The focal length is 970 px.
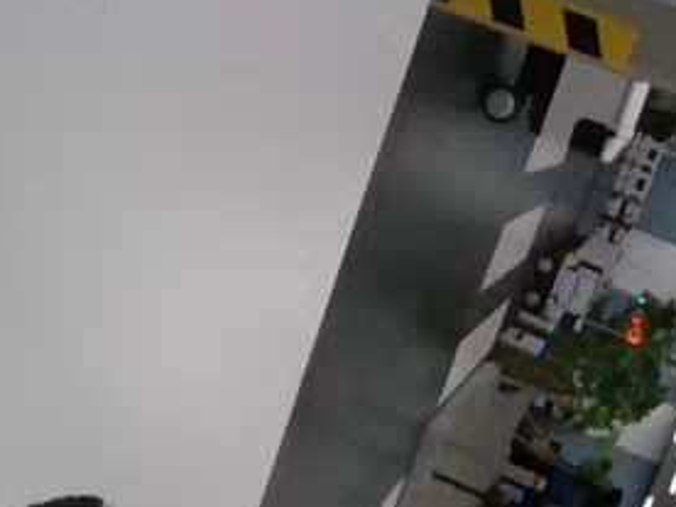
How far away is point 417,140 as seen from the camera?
12.802 ft

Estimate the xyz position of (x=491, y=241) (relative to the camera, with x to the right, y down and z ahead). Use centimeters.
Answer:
(105.4, -8.5, 653.2)

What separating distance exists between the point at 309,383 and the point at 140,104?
352.1 cm

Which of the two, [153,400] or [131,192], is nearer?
[131,192]

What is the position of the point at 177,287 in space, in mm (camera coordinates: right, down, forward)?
(-73, 16, 471)

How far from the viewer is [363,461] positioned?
5.430 m

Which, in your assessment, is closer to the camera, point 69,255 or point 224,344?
point 69,255

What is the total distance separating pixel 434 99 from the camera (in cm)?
390.1

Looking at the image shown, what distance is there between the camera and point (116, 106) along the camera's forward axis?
36.5 centimetres

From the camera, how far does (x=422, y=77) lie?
11.929 feet

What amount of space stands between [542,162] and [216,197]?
7.036 metres

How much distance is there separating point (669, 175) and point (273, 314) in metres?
14.787

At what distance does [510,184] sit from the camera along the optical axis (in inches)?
251.46

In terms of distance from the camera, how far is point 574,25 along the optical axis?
2.099 meters

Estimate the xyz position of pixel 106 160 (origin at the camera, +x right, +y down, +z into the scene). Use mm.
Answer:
(-84, -35, 375)

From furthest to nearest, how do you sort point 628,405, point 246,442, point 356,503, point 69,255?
point 628,405, point 356,503, point 246,442, point 69,255

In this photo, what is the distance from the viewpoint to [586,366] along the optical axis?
30.390 feet

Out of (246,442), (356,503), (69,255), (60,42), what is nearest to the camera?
(60,42)

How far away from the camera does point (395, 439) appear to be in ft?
19.865

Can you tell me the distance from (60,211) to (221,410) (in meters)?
0.254

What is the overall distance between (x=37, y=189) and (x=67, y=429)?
130 millimetres

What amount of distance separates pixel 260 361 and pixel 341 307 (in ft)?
10.568

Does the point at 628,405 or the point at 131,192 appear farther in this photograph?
the point at 628,405
